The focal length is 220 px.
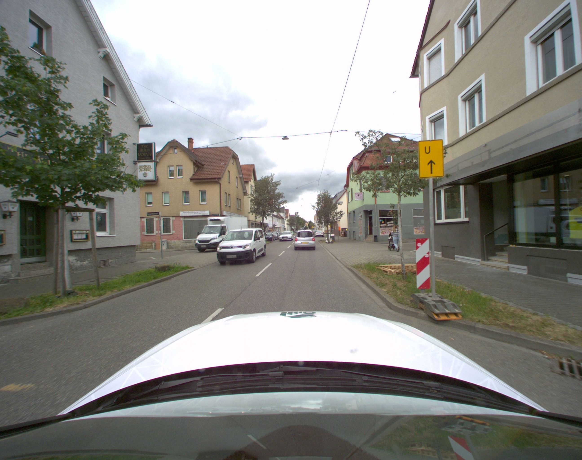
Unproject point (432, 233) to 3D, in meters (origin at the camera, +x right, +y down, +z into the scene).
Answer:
(6.81, 0.23, 10.77)

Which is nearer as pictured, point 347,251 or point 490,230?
point 490,230

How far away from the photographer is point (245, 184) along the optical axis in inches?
1287

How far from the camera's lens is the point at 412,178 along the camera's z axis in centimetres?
2315

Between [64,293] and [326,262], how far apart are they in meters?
8.88

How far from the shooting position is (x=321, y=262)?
10.4 m

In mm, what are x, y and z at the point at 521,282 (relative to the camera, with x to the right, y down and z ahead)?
(5615, 1315, 5411)

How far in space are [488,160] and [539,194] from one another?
25249mm

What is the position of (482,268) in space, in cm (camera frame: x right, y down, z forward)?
(624, 129, 723)

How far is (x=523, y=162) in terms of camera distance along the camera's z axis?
5670mm

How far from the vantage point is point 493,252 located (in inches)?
305

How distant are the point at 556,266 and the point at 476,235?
2.60 meters

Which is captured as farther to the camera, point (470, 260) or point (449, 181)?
point (470, 260)

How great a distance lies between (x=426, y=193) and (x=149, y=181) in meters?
14.8

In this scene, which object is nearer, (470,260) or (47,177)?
(47,177)

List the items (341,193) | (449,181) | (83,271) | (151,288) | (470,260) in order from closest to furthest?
1. (151,288)
2. (449,181)
3. (470,260)
4. (83,271)
5. (341,193)

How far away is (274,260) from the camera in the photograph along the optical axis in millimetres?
11417

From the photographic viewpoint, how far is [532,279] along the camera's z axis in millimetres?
5551

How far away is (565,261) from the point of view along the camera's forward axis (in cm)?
522

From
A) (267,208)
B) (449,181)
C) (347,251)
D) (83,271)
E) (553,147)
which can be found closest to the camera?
(553,147)

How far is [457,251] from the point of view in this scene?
8975 millimetres

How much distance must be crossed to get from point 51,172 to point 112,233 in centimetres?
642

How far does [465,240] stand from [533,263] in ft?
8.49
